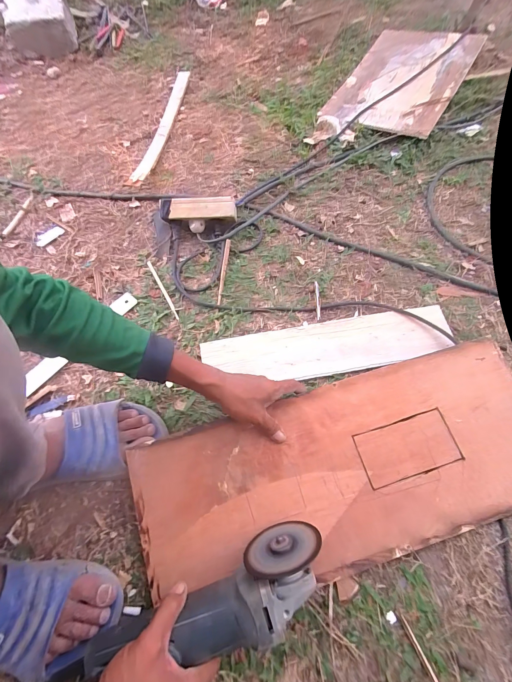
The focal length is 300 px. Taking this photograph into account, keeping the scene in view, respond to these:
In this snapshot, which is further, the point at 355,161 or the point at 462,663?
the point at 355,161

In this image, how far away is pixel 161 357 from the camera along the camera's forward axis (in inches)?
14.69

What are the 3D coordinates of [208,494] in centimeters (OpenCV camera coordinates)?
(-6.9, 22.2, 43.0)

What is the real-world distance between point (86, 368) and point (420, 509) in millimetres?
595

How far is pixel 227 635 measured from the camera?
0.323m

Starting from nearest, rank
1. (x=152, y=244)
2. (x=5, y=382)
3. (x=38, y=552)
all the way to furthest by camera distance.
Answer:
(x=5, y=382), (x=38, y=552), (x=152, y=244)

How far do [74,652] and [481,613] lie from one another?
1.697 ft

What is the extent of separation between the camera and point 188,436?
457mm

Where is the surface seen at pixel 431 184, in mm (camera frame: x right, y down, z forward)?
(413, -369, 700)

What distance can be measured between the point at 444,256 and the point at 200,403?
580 millimetres

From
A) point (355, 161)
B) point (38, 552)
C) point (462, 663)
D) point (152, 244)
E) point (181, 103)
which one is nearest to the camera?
point (462, 663)

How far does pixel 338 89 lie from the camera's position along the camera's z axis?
839mm

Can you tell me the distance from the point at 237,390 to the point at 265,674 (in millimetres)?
353

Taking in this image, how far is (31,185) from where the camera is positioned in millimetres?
709

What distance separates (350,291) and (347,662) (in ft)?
1.825

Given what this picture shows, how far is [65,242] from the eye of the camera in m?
0.663

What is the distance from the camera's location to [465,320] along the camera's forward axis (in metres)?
0.564

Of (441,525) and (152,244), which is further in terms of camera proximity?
(152,244)

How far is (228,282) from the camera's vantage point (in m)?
0.606

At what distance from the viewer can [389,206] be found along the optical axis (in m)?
0.691

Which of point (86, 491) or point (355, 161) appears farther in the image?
point (355, 161)

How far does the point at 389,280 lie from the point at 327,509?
439 millimetres

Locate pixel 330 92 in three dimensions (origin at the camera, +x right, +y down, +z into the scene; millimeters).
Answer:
(209, -701, 839)
